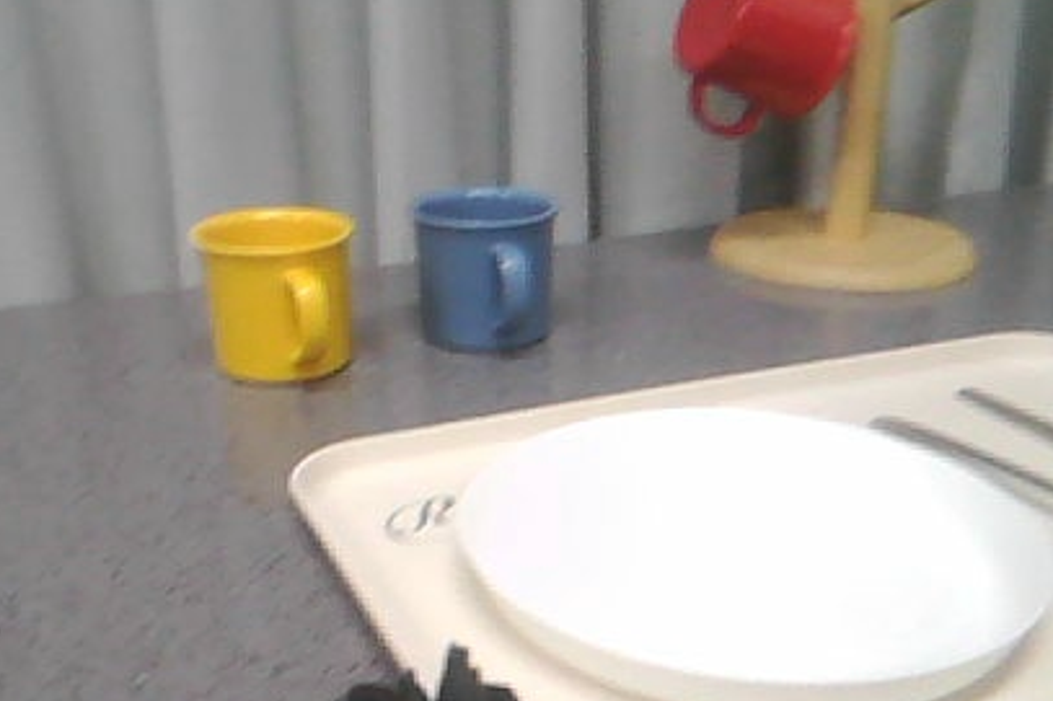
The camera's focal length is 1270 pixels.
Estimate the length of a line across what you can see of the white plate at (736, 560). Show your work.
Actual size ~ 18.3 cm
Edges: (456, 517), (1047, 608)
Apparent size = sqrt((1047 - 456)**2 + (608 - 517)**2) = 598 px
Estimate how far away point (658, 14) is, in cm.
79.4
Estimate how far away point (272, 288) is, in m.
0.581
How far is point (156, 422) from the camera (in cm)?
56.4
